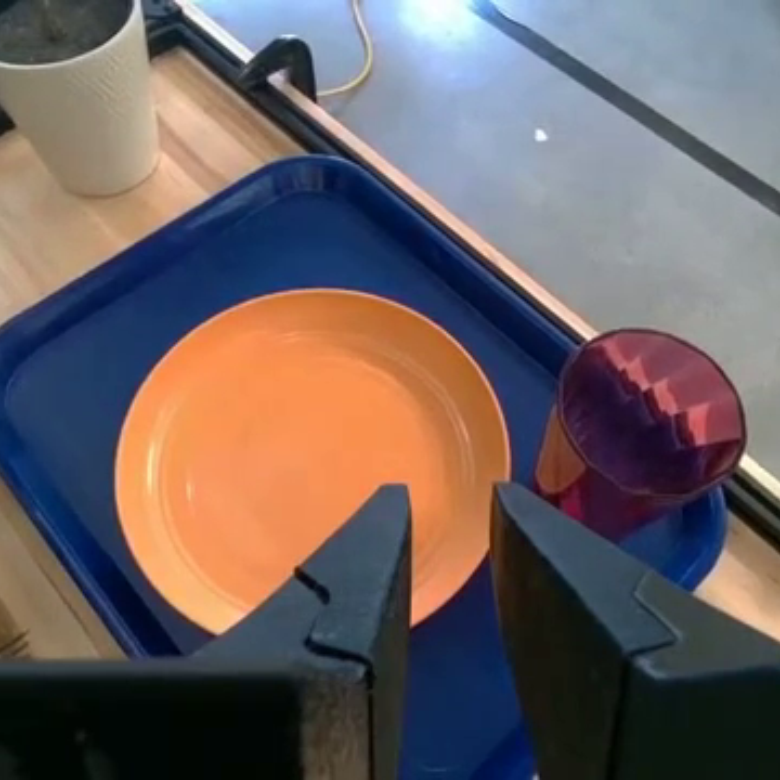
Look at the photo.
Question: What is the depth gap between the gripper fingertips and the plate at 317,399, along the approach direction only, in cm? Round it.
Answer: 37 centimetres forward.

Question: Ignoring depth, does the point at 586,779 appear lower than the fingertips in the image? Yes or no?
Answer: Yes.

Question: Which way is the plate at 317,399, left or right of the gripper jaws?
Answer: left

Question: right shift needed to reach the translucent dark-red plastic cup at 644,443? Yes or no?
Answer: Yes.

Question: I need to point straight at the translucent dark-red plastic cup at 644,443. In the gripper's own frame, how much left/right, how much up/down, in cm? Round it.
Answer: 11 centimetres right and 8 centimetres down.

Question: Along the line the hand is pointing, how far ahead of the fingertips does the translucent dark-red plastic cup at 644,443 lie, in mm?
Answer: Roughly 204 millimetres.

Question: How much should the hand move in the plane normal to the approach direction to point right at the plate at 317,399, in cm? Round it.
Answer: 6 centimetres left and 12 centimetres down.

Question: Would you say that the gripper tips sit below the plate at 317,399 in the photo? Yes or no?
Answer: Yes.

